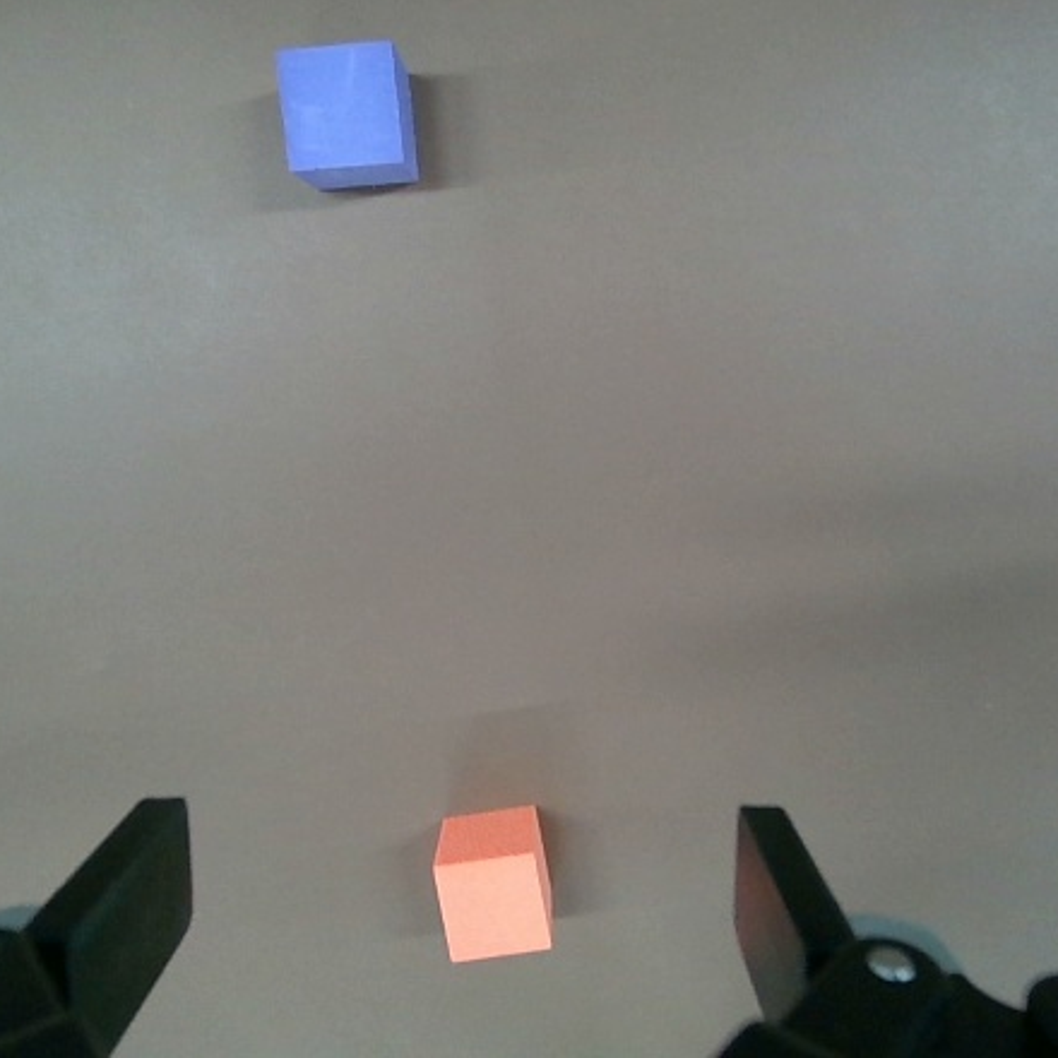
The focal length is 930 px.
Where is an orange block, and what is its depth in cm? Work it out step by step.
Location: (494, 881)
Opposite edges: (482, 814), (503, 956)
Size in the image = √((503 - 482)² + (956 - 814)²) = 144 px
Actual size ≈ 8.3 cm
Distance from the camera = focal length × actual size / size in the image = 930 × 8.3 / 144 = 53.6 cm
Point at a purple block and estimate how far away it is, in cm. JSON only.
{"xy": [345, 114], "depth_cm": 47.1}
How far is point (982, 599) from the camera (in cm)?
57.2
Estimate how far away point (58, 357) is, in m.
0.55
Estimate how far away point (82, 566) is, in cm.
56.9
